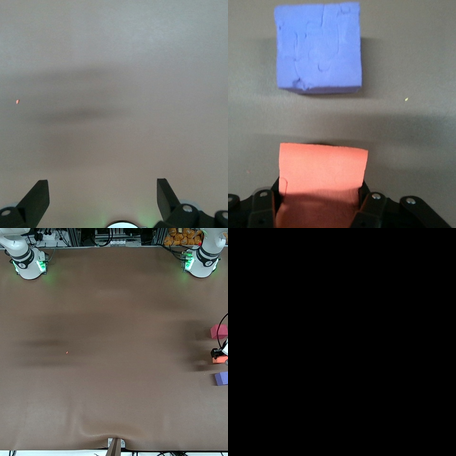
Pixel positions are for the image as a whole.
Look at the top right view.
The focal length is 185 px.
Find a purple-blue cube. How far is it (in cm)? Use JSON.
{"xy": [319, 47], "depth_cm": 13.2}
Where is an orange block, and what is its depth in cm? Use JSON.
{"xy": [323, 166], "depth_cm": 12.7}
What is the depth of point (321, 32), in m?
0.131
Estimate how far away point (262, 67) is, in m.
0.193
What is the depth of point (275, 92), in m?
0.194
